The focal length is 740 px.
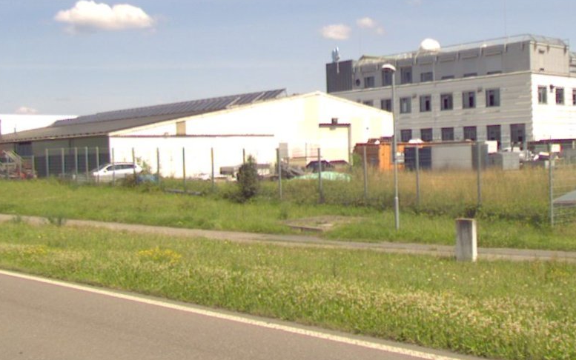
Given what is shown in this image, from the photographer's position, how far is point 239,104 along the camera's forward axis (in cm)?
6455

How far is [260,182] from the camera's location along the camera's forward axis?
3160 centimetres

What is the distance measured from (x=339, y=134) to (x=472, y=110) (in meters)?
18.2

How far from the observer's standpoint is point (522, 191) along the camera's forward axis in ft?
82.9

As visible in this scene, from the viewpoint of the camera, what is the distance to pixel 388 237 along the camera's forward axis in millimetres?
21644

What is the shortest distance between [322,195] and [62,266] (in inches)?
727

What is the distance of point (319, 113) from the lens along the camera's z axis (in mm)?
66362

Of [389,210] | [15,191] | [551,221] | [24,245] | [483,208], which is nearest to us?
[24,245]

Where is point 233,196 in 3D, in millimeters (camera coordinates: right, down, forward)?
(-2276, 674, 32189)

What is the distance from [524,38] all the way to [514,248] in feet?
195

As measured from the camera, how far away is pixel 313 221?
2607 cm

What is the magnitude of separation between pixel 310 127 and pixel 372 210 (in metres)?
39.7

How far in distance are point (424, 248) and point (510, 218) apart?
3.76 metres

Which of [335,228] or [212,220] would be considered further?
[212,220]

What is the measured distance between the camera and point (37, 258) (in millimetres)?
12020

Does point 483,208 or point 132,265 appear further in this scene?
point 483,208

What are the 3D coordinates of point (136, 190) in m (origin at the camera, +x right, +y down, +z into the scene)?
(-7.98, 0.50, 39.92)

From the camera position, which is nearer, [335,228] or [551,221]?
[551,221]

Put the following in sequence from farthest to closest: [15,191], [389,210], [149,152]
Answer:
[149,152] > [15,191] > [389,210]

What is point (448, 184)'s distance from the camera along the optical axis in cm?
2839

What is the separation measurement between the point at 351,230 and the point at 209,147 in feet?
123

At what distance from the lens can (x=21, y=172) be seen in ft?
175

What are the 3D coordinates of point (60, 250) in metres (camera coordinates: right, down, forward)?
(-4.08, 1.23, 13.63)
